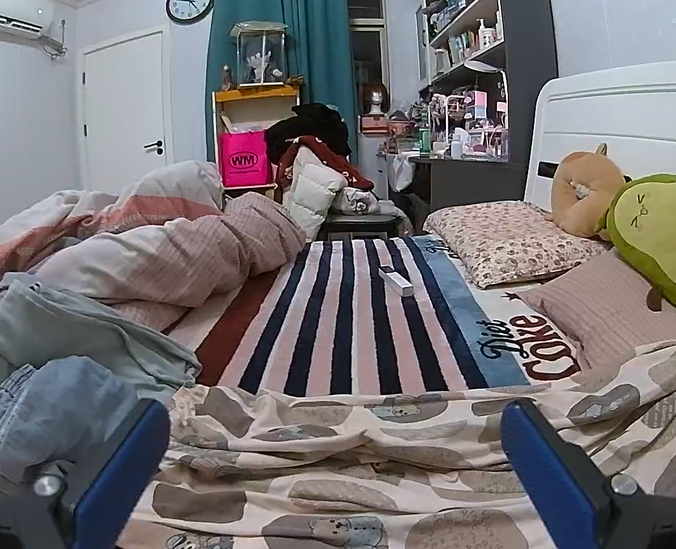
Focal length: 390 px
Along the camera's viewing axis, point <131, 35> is 2.50 meters out.
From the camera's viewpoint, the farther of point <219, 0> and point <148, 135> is point <148, 135>.
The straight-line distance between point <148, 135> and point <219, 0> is 1.24 meters.
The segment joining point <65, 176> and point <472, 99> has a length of 3.11 meters.
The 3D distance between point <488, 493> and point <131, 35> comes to 3.64 meters.
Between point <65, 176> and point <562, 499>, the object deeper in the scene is point <65, 176>.
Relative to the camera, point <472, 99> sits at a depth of 1.91 meters.
